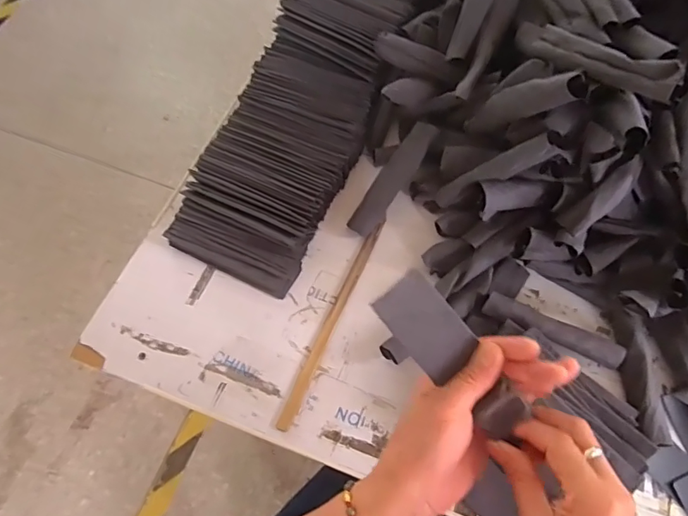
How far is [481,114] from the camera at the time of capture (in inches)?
20.07

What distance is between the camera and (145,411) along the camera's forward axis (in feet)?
4.21

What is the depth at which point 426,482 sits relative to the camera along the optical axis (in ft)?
1.05

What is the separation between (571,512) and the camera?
0.28 m

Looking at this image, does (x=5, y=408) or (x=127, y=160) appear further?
(x=127, y=160)

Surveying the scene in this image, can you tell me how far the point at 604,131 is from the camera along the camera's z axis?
1.451 feet

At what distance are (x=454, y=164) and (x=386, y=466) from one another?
0.33m

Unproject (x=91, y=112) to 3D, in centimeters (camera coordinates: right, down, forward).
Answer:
(-97.5, -56.5, 201.4)

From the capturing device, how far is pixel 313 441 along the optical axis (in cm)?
48.9

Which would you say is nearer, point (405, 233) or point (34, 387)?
point (405, 233)

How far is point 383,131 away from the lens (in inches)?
24.71

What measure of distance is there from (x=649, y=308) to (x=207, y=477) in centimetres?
106.5

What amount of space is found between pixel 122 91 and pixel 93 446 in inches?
53.98

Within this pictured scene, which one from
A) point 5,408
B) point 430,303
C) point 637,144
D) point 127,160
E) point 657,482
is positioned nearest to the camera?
point 430,303

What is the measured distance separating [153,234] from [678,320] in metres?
0.59

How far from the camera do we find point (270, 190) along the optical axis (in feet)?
1.85

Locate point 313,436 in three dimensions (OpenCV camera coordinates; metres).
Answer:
(-0.029, 0.179, 0.491)

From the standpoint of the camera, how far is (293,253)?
552 mm

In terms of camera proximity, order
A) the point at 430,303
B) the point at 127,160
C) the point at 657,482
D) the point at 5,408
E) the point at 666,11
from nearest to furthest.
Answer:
1. the point at 430,303
2. the point at 657,482
3. the point at 666,11
4. the point at 5,408
5. the point at 127,160

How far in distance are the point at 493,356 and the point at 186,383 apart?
332mm

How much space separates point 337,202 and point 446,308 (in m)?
0.29

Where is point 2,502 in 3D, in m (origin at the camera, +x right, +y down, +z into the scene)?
(-0.799, 0.580, 1.214)

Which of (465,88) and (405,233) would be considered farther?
(405,233)
